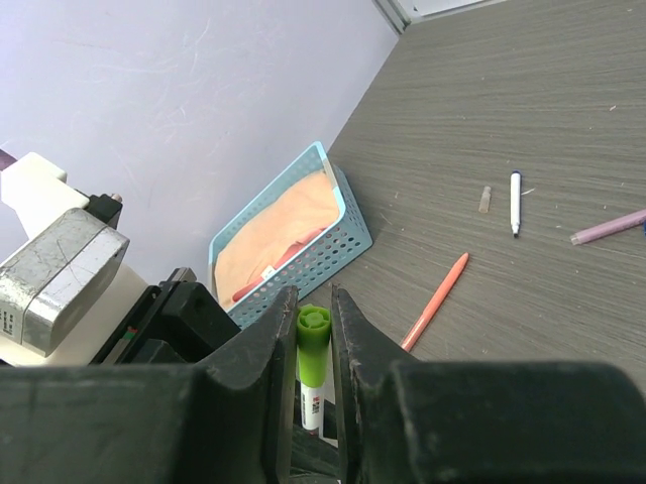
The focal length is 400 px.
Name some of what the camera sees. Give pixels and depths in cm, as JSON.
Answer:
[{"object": "orange pen", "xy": [436, 300], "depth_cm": 44.7}, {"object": "dark-tipped white pen", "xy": [515, 202], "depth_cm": 43.7}, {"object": "pink pen", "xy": [608, 227], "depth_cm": 35.8}]

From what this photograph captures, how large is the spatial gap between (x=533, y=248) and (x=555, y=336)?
0.094 metres

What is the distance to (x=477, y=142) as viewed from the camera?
1.715 ft

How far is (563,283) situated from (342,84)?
2.032ft

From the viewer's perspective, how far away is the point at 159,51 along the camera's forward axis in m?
0.640

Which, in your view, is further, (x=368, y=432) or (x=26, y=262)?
(x=26, y=262)

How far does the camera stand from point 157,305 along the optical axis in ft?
0.601

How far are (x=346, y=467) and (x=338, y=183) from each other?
51.9cm

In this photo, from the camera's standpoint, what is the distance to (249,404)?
0.049 m

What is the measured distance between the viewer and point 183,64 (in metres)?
0.663

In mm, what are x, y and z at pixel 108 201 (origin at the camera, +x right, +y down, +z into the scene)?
(-84, -18, 157)

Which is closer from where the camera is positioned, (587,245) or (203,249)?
(587,245)

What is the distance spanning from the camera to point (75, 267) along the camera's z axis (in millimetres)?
131

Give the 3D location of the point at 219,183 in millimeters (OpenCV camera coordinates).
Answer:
(-188, -122, 758)

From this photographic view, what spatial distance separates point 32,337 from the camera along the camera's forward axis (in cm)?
13.1

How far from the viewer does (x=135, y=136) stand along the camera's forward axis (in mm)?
661

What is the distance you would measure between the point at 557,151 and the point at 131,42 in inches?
24.62

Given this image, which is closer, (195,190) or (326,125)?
(195,190)
